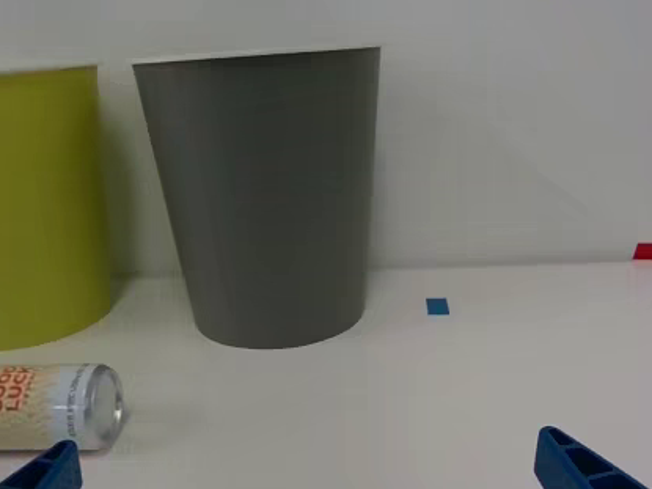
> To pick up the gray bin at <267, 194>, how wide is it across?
16.9 cm.
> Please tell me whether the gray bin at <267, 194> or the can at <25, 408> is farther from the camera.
The gray bin.
